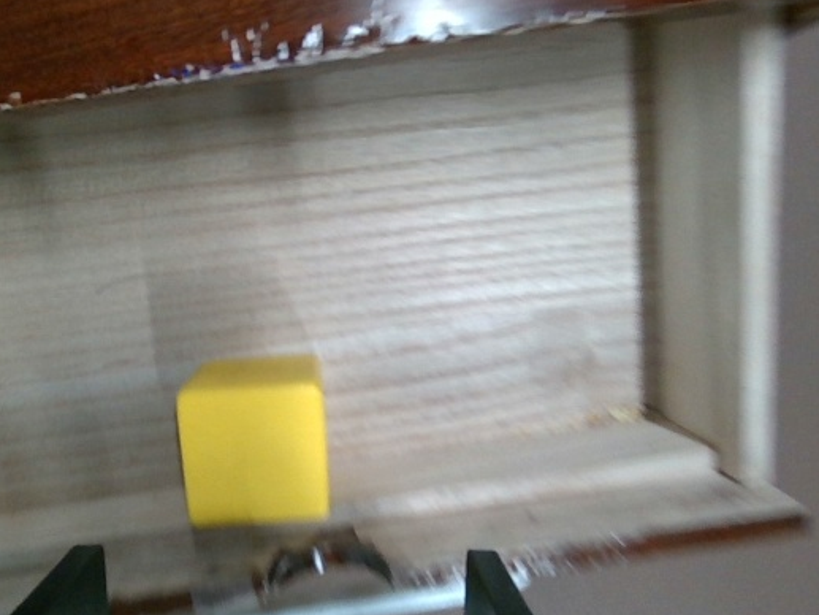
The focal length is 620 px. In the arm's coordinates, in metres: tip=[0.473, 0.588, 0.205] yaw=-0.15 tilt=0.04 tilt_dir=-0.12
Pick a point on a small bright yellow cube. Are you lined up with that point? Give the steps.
Small bright yellow cube: at (252, 427)
Going straight down, the gripper lands at: (293, 500)
Offset right in the image ≈ -0.013 m
Offset up in the image ≈ 0.026 m
Image right, in the arm's axes = (cos(yaw), sin(yaw)) = (cos(-0.15), sin(-0.15)) = (0.989, -0.149)
Image up, in the arm's axes = (-sin(yaw), cos(yaw)) = (0.149, 0.989)
Move = offset right × image right + offset up × image up = -0.013 × (0.989, -0.149) + 0.026 × (0.149, 0.989) = (-0.009, 0.028) m
Goal = tip + move = (0.473, 0.588) + (-0.009, 0.028) = (0.464, 0.616) m
Length of the move = √((-0.009)² + 0.028²) = 0.029 m
Lined up (within 0.02 m)? 0.029 ≥ 0.02, so no
